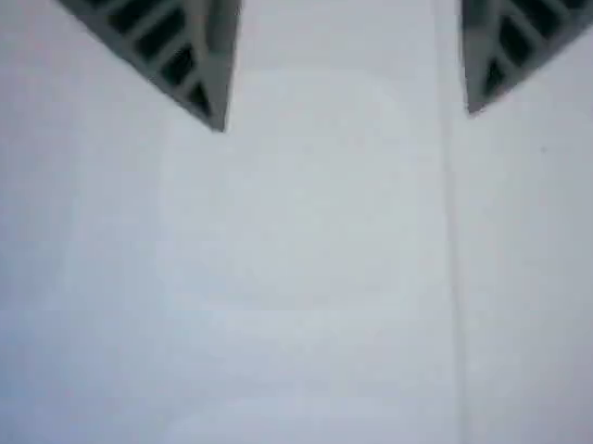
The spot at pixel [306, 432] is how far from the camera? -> 25.7cm
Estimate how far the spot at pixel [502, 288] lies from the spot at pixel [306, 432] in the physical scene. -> 12.2cm
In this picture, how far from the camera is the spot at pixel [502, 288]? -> 23.6cm
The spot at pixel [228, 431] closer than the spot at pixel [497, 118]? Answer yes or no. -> no
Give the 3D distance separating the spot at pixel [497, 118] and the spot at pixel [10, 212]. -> 23.4cm
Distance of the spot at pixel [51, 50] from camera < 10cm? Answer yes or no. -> no
